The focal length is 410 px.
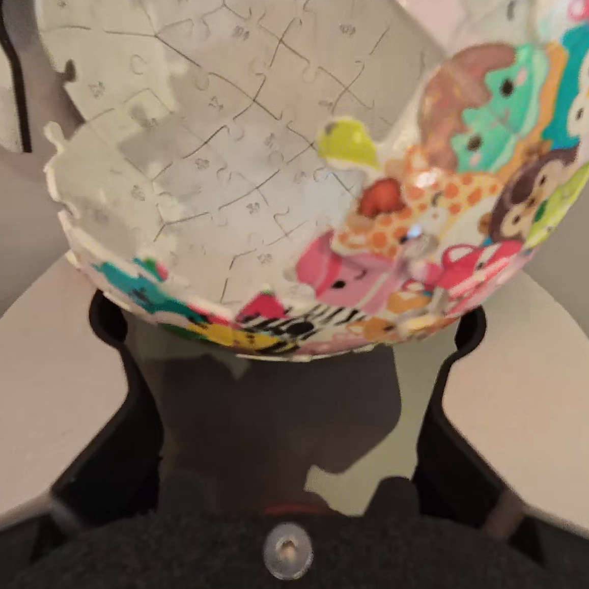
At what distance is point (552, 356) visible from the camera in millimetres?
83

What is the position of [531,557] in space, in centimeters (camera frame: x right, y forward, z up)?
(3.2, 5.8, -3.5)

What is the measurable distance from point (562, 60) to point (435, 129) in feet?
0.06

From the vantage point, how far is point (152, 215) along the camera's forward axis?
0.07 meters

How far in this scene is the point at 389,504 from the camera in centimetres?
5.9

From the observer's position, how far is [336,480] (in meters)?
0.15

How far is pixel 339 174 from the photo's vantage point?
0.174ft

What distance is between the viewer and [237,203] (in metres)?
0.06

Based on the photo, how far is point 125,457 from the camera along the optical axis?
6.9cm

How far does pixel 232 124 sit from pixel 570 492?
0.07 meters

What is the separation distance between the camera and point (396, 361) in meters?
0.16

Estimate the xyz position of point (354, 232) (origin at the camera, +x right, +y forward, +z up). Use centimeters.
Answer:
(0.8, 5.7, 0.9)

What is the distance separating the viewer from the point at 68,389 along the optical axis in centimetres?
7.4

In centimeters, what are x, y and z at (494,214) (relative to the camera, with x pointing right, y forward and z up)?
(2.9, 5.8, 1.2)
